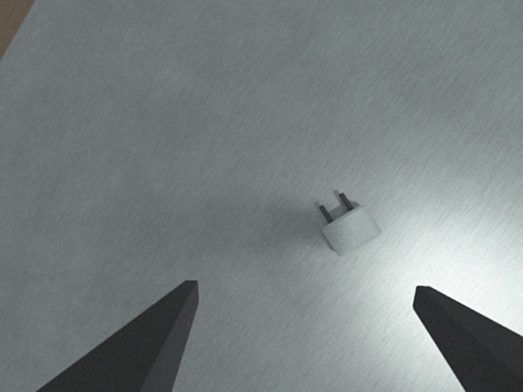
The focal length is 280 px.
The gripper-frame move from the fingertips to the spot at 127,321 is 15.6 cm to the left, 13.2 cm down and 13.6 cm forward.
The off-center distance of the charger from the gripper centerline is 4.9 cm to the right.
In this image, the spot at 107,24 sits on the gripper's left.
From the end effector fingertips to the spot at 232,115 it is 20.4 cm.
